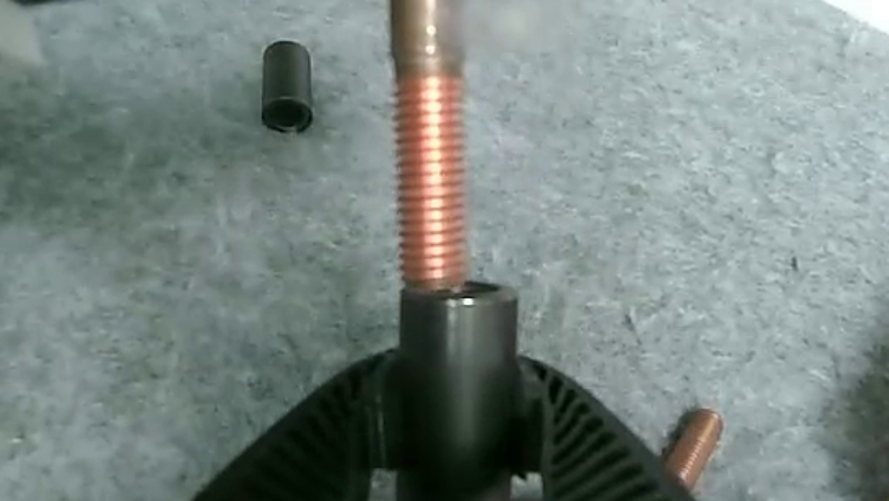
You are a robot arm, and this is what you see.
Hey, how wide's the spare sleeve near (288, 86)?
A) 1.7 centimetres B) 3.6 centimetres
A) 1.7 centimetres
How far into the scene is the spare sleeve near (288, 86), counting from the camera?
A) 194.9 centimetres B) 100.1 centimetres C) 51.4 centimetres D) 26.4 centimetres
D) 26.4 centimetres
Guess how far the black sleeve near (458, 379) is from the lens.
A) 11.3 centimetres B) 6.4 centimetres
A) 11.3 centimetres
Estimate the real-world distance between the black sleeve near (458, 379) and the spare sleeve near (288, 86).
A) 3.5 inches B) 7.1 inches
B) 7.1 inches
